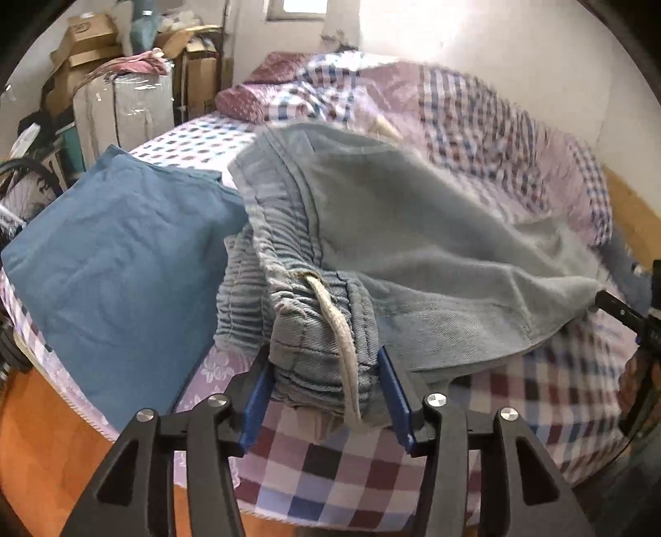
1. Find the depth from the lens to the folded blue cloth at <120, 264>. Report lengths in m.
0.175
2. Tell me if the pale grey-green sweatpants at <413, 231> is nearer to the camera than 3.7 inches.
No
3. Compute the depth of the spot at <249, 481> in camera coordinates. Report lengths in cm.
14.1
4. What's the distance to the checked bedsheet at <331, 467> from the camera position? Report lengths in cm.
15.1
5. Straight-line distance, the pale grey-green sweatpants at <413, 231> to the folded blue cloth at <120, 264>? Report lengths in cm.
25.0
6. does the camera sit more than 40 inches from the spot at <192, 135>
No
